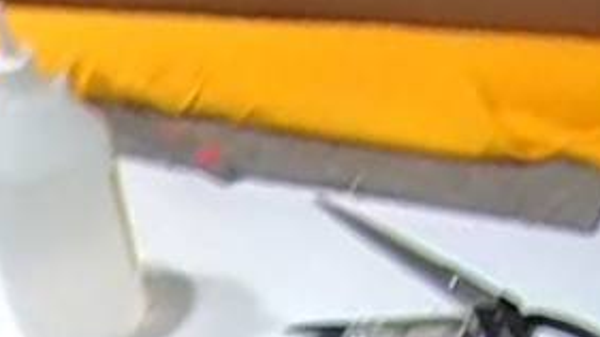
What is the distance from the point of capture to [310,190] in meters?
0.78

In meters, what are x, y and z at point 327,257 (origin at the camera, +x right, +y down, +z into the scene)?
(0.017, 0.055, 0.747)

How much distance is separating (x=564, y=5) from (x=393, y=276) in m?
0.34

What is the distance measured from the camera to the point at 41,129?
24.93 inches

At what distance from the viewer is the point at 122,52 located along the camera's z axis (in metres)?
0.88

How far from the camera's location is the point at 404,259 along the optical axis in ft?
2.33

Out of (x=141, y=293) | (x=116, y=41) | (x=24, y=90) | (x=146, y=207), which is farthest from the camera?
(x=116, y=41)

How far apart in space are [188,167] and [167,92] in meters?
0.08

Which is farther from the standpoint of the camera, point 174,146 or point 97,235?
point 174,146

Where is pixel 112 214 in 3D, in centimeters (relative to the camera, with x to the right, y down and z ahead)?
(-10.4, 2.5, 66.7)

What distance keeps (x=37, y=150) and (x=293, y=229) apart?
19.1 centimetres

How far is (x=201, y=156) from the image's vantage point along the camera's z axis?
2.703 feet

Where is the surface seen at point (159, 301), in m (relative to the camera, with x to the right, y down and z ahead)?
(-0.082, 0.078, 0.703)

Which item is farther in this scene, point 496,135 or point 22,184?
point 496,135

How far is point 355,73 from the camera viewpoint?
872mm

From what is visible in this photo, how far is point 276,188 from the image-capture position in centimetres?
78.7

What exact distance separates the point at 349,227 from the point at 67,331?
0.18 metres

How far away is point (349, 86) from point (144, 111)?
150 mm

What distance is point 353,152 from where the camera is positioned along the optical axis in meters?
0.79

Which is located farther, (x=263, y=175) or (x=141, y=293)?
(x=263, y=175)

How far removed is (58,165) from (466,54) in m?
0.29

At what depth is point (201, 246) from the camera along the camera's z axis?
783 mm

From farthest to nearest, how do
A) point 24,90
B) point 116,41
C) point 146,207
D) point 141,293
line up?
point 116,41 > point 146,207 > point 141,293 > point 24,90
